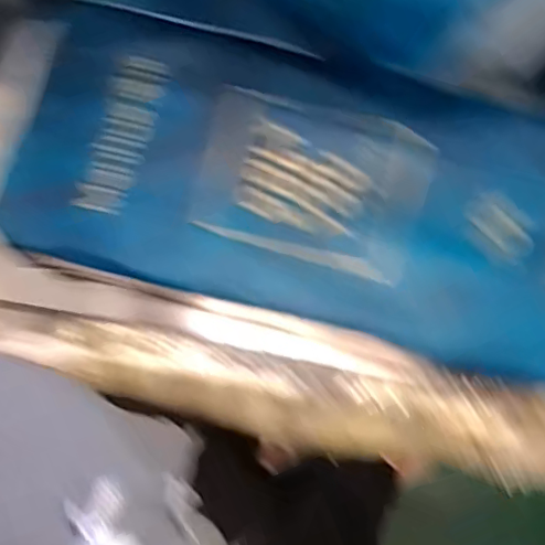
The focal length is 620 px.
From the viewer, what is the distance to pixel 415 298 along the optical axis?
0.48 m

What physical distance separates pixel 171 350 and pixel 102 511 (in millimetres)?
208

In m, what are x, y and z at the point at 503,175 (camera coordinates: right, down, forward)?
(0.186, -0.078, 0.489)

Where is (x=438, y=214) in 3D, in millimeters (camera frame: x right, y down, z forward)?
(133, -46, 490)

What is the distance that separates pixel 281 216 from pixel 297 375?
0.452ft

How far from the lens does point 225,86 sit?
0.53 metres

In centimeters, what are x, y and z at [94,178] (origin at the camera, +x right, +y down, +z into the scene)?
(-14.2, -7.5, 52.0)

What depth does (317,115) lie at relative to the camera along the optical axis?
20.50 inches

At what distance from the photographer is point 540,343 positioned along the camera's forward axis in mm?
461

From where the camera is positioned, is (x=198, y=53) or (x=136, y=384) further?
(x=198, y=53)

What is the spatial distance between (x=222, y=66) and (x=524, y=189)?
0.27m

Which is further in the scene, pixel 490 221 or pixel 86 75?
pixel 86 75

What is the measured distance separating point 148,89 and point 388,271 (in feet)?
0.82

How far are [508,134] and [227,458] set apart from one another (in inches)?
13.51

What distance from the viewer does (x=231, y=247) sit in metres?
0.50

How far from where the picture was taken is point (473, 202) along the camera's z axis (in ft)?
1.60

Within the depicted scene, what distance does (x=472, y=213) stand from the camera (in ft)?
1.59

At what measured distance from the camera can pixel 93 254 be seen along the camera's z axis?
51.2 centimetres

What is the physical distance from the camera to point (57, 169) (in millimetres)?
527

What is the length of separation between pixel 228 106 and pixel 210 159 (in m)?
0.05

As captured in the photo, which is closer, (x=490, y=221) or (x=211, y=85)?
(x=490, y=221)
